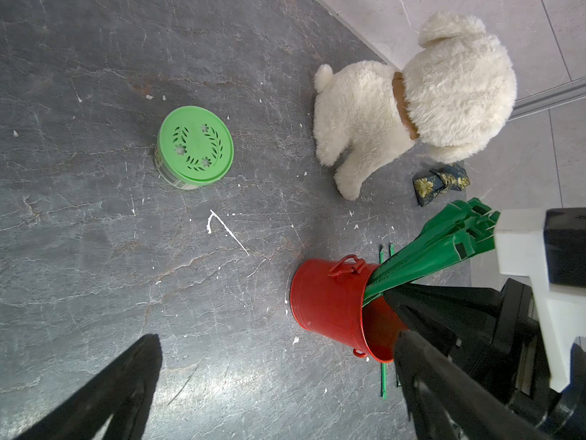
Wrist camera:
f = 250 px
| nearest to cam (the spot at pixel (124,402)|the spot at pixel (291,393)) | the spot at pixel (124,402) |
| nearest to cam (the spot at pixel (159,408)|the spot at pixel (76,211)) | the spot at pixel (76,211) |
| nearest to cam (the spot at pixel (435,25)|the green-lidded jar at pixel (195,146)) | the green-lidded jar at pixel (195,146) |
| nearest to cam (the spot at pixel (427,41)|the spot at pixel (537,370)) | the spot at pixel (537,370) |
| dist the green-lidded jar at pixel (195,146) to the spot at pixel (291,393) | 300 mm |
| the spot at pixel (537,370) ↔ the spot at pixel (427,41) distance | 306 mm |
